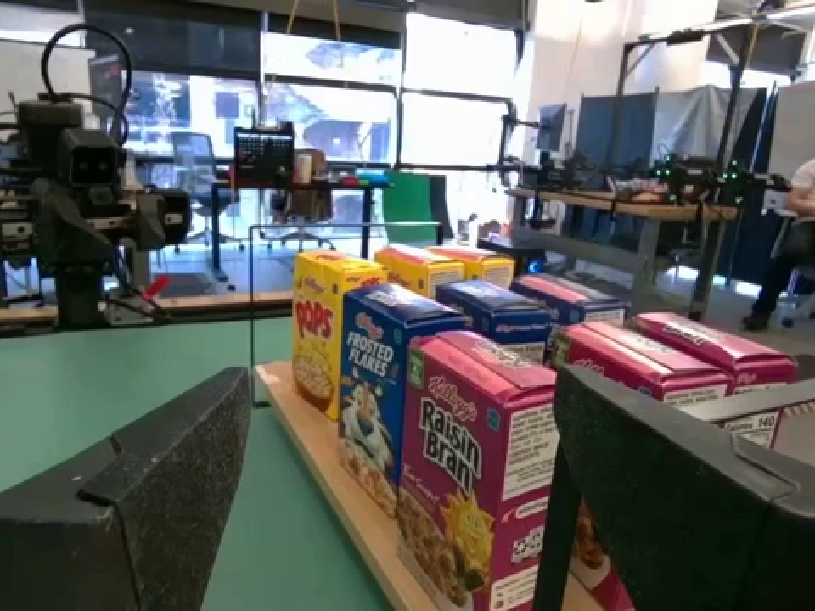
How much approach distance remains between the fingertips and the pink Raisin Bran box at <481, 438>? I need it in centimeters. 9.9 cm
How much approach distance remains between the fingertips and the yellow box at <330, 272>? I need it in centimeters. 31.3 cm
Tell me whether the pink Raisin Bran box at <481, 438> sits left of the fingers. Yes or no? no
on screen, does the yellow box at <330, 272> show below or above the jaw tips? above
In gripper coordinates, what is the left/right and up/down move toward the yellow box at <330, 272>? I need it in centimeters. left 3.7 cm and down 6.9 cm
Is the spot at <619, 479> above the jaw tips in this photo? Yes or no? no
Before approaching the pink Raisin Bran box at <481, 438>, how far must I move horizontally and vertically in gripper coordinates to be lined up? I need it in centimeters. right 3.8 cm and down 7.6 cm
